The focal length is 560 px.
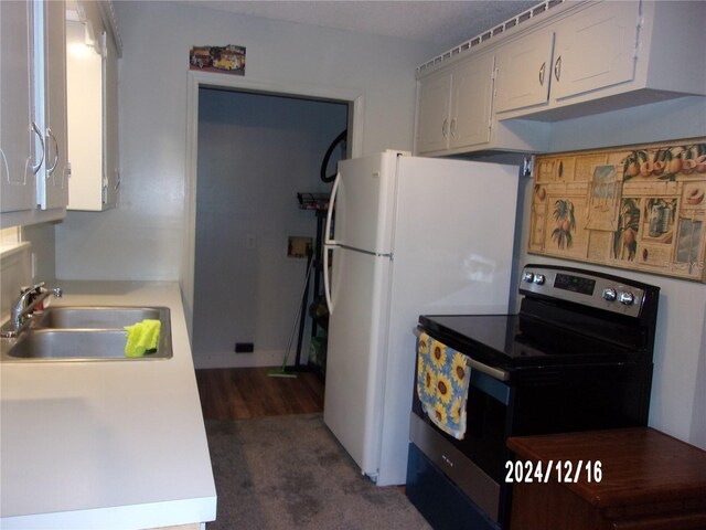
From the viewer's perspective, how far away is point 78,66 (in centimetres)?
217

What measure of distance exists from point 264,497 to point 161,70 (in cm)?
226

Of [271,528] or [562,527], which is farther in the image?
[271,528]

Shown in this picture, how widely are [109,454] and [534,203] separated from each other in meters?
2.31

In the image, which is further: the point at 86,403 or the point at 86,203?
the point at 86,203

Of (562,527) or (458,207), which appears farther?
(458,207)

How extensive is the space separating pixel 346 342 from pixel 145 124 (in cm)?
161

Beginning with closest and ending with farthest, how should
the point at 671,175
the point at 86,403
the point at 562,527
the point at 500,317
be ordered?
the point at 86,403 < the point at 562,527 < the point at 671,175 < the point at 500,317

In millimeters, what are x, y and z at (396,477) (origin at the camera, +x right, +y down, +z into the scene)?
(212, 1032, 2740)

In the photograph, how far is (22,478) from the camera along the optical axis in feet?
3.20

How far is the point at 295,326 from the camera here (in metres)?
4.63

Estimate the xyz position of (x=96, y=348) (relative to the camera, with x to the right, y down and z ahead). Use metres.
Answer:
(-0.93, 0.30, 2.04)

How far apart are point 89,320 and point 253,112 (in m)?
2.52

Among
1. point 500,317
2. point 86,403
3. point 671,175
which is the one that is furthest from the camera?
point 500,317

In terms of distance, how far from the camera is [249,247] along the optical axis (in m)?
4.52

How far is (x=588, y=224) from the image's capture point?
2422mm

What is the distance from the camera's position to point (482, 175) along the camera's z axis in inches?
106

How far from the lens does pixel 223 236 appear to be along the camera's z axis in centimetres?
445

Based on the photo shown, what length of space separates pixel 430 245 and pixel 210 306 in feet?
7.85

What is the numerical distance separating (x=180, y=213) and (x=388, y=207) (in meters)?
1.29

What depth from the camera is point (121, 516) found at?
918 mm

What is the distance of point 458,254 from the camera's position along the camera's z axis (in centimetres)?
270

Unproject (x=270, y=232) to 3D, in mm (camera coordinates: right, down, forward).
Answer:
(-664, -263, 4555)
